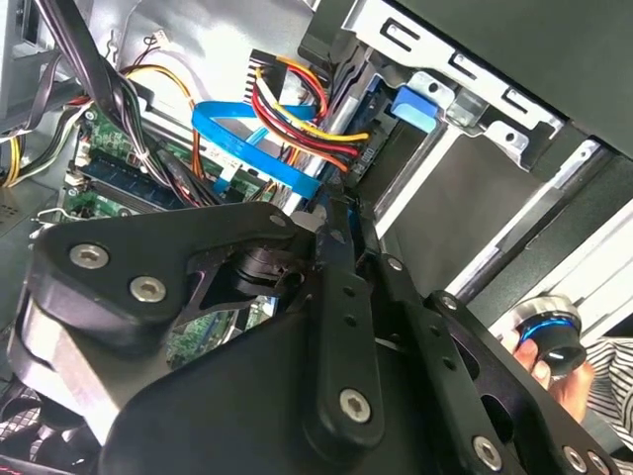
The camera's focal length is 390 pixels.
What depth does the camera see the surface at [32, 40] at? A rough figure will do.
It's about 0.27 m away.
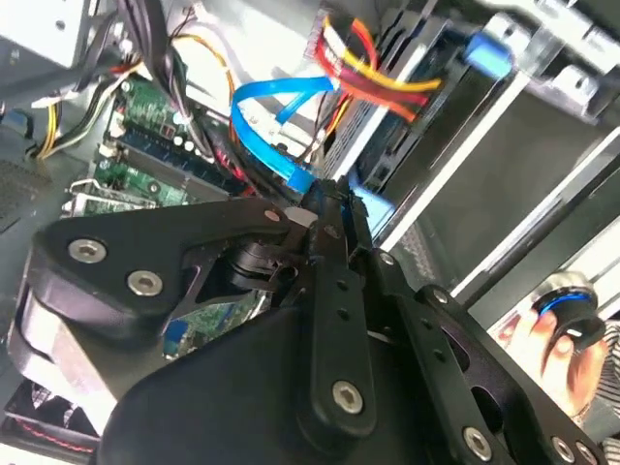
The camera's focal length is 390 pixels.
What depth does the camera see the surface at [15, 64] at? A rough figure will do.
It's about 0.17 m away.
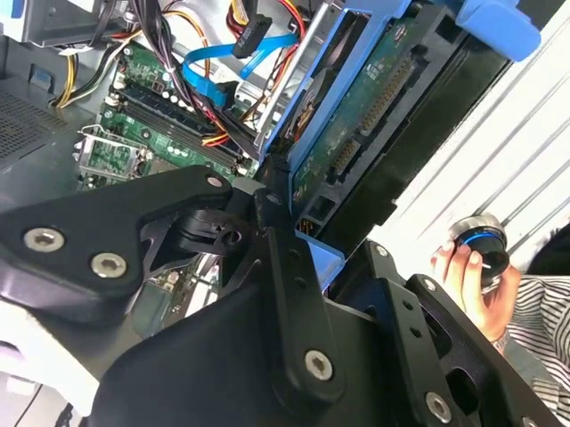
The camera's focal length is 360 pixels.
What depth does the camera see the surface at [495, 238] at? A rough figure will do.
It's about 0.42 m away.
